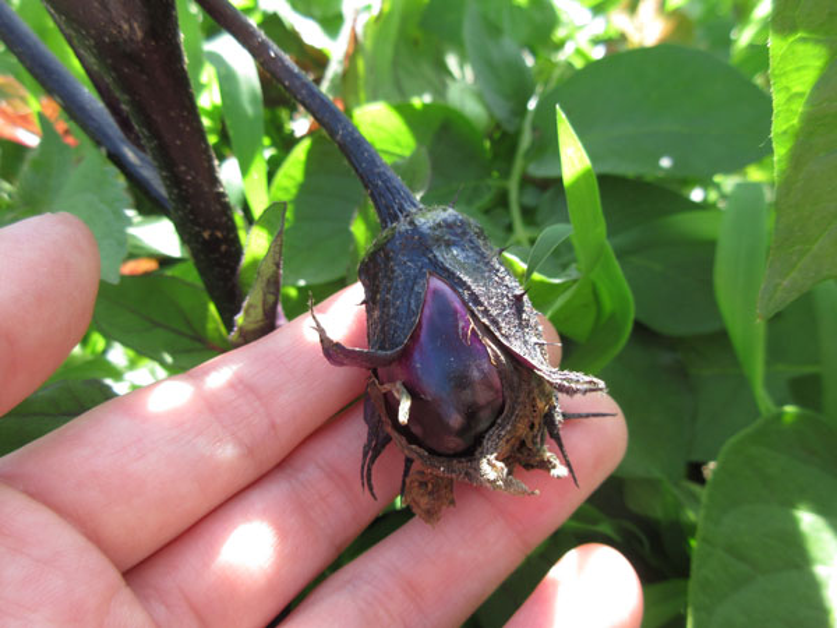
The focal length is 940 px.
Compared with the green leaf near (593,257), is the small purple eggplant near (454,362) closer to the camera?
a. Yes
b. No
a
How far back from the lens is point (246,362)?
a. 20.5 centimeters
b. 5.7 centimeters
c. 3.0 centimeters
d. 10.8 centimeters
a
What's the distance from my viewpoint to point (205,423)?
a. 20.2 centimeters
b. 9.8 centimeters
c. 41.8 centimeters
a
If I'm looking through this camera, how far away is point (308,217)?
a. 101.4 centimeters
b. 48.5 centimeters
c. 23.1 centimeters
c
